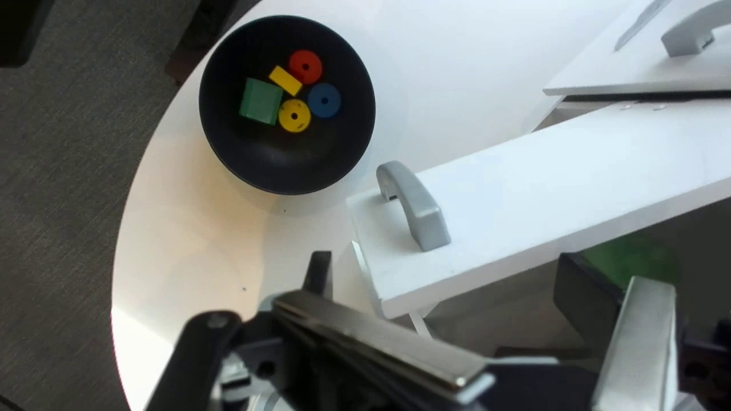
1. If a robot planned a grasp for the blue disc seen at <323, 97> assuming it was the size of the black bowl seen at <290, 163>, would it overestimate or underestimate the object's width?
Overestimate
2. Is it false that the black bowl seen at <290, 163> is smaller than the blue disc seen at <323, 97> in real life?
Yes
3. Tapping the green block seen at <262, 93> on its right side as the camera sees it: will that move the green block seen at <262, 93> away from the grey handle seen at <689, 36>?
Yes
4. Looking at this photo, which side of the grey handle holds the blue disc seen at <323, 97>, left or right?
Left
5. Were the two exactly the same model, which would appear tinier in this gripper's view, the grey handle or the yellow disc seen at <295, 116>?
The yellow disc
